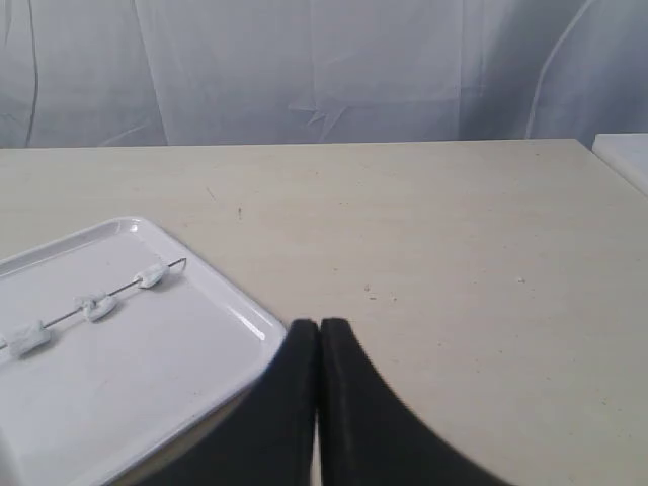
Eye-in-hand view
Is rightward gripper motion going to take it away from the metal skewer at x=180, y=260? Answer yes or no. yes
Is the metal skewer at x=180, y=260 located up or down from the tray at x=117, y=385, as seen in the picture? up
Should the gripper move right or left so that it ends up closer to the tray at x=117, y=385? left
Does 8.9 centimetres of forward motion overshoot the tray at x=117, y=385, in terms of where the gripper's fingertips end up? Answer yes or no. no
